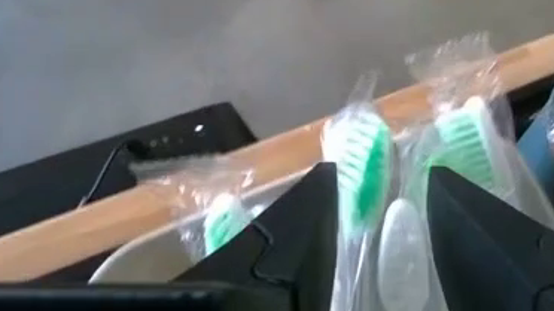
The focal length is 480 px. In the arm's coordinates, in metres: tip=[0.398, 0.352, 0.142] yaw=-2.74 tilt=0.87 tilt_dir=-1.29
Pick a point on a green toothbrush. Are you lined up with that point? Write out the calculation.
Green toothbrush: pixel (361, 229)
Going straight down, the gripper lands at: (364, 227)
Gap right in the image ≈ -0.001 m
Gap up in the image ≈ -0.001 m
Image right, in the arm's axes = (cos(yaw), sin(yaw)) = (cos(-2.74), sin(-2.74)) = (-0.920, -0.391)
Image up, in the arm's axes = (-sin(yaw), cos(yaw)) = (0.391, -0.920)
Move = gap right * image right + gap up * image up = -0.001 * (-0.920, -0.391) + (-0.001) * (0.391, -0.920) = (0.001, 0.001) m
Target = tip + move = (0.398, 0.352) + (0.001, 0.001) = (0.399, 0.353) m
Distance to move = sqrt(0.001^2 + 0.001^2) = 0.001 m
Lined up (within 0.02 m)? 0.001 < 0.02, so yes
